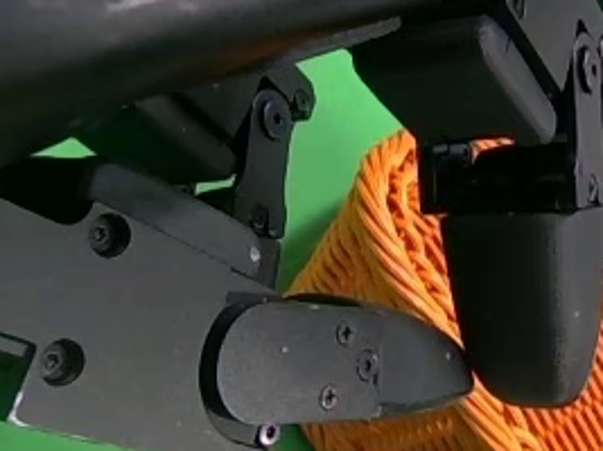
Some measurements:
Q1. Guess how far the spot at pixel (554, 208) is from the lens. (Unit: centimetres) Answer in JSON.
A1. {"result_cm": 13.7}

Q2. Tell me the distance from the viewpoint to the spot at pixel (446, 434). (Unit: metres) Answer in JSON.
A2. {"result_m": 0.277}

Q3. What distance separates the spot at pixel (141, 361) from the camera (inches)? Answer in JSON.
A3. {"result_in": 3.7}

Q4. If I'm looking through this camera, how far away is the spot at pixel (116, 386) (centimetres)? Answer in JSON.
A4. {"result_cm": 9.3}

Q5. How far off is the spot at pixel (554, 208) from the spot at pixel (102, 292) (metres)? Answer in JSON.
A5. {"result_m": 0.075}

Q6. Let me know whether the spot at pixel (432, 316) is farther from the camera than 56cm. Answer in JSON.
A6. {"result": false}

